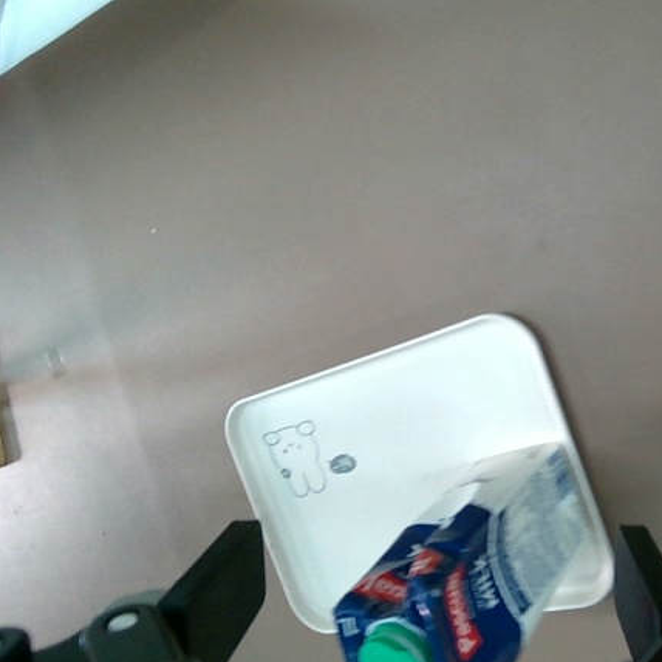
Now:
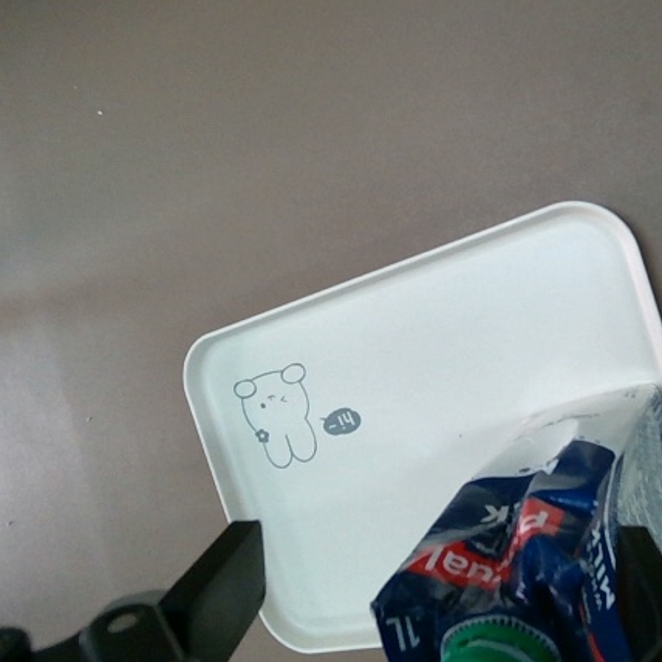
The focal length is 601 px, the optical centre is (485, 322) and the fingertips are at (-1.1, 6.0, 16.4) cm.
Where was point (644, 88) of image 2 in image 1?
[542, 231]
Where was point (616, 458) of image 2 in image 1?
[495, 513]
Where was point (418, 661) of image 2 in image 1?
[357, 644]
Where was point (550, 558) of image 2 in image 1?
[423, 587]
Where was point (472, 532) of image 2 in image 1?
[399, 564]
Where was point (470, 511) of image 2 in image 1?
[402, 549]
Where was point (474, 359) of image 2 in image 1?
[432, 422]
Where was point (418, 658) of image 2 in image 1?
[357, 643]
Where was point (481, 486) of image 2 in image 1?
[414, 530]
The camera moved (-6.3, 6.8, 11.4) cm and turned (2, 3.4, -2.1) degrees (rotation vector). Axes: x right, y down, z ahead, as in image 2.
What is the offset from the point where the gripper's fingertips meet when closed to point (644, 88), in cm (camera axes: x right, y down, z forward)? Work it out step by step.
In image 1: (542, 231)
Lens distortion: small
Without the rotation = (542, 231) rotated by (-2, -3.4, 2.1) degrees = (509, 254)
Shift in y = 254 - 88 = 166 px
Pixels from centre = 254 - 322 = -68 px
Depth = (focal length × move down - pixels from centre × move ahead) / shift = (601 × 6.8 - (-68) × 11.4) / 166 = (4086.8 - (-775.2)) / 166 = 4862 / 166 = 29.3 cm
Right of the camera = (x - centre x) × depth / focal length = (644 - 485) × 29.3 / 601 = 7.8 cm
Down from the camera = (y - centre y) × depth / focal length = (88 - 322) × 29.3 / 601 = -11.4 cm
Offset = (right, down, depth) - fingertips = (7.8, -11.4, 29.3) - (-1.1, 6.0, 16.4) = (8.9, -17.4, 12.9) cm
If I closed now, would that point be between the fingertips? no
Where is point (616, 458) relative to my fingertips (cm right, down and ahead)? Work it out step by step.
In image 1: (495, 513)
Lens distortion: small
Without the rotation = (495, 513) rotated by (-2, -3.4, 2.1) degrees = (452, 536)
Shift in x = 452 - 616 = -164 px
Pixels from centre = 452 - 485 = -33 px
Depth = (focal length × move right - pixels from centre × move ahead) / shift = (601 × (-6.3) - (-33) × 11.4) / (-164) = (-3786.3 - (-376.2)) / (-164) = -3410.1 / (-164) = 20.8 cm
Right of the camera = (x - centre x) × depth / focal length = (616 - 485) × 20.8 / 601 = 4.5 cm
Down from the camera = (y - centre y) × depth / focal length = (458 - 322) × 20.8 / 601 = 4.7 cm
Offset = (right, down, depth) - fingertips = (4.5, 4.7, 20.8) - (-1.1, 6.0, 16.4) = (5.6, -1.3, 4.4) cm
If I closed now, would that point be between the fingertips? no
